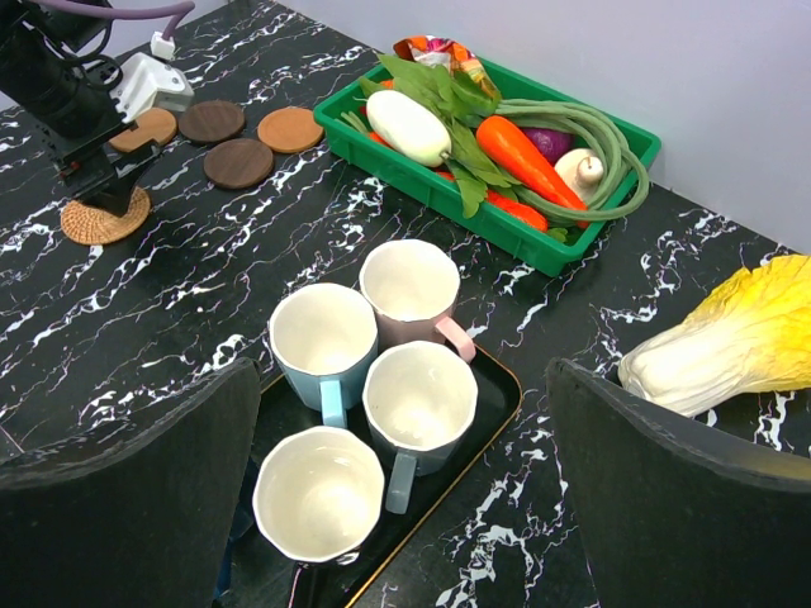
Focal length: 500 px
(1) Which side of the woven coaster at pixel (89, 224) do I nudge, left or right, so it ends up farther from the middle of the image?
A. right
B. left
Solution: A. right
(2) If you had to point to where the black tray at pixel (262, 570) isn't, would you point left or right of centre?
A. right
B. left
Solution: A. right
